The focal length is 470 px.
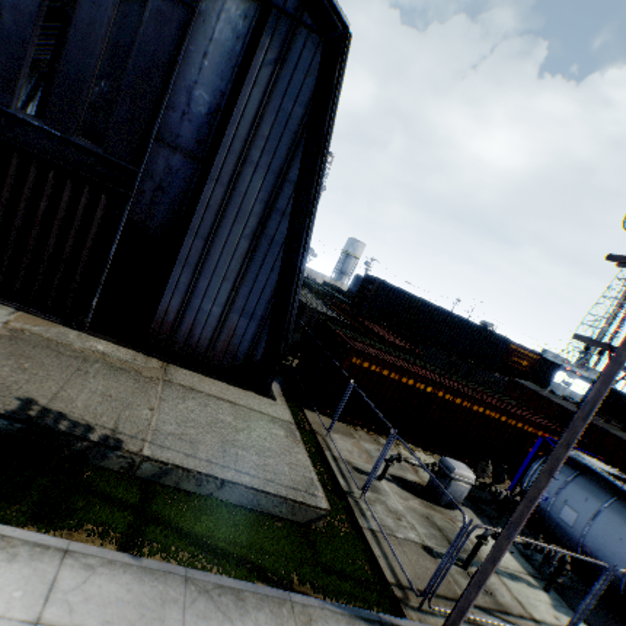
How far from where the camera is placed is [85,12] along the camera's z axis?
1250cm

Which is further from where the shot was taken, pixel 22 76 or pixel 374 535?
pixel 22 76

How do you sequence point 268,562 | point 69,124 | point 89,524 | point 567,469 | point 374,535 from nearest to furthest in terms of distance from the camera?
point 89,524
point 268,562
point 374,535
point 69,124
point 567,469

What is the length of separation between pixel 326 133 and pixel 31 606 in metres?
13.3

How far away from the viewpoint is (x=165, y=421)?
35.1 ft

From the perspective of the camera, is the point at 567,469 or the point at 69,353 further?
the point at 567,469

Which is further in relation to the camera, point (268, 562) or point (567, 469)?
point (567, 469)

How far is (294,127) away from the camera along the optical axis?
1439cm

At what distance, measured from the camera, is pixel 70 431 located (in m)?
8.56

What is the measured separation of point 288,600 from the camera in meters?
7.52

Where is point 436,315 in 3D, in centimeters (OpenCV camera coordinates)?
(901, 35, 3509)

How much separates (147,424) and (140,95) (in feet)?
29.5

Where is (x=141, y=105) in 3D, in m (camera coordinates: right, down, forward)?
(-4.74, -5.63, 13.20)

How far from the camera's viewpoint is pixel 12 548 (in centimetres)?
608

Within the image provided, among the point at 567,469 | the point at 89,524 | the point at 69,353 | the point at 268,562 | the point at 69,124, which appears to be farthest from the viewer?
the point at 567,469

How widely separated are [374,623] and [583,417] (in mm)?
5029

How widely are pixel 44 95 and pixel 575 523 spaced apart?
20273 mm

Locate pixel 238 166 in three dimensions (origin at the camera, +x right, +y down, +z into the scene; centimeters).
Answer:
(-226, -427, 1424)

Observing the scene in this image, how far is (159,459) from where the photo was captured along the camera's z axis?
29.6 feet

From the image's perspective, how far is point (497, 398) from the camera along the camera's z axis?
22.6 meters

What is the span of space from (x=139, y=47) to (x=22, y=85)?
3.20m

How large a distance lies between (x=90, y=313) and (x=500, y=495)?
14.4 metres

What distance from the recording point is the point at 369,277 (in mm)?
34898
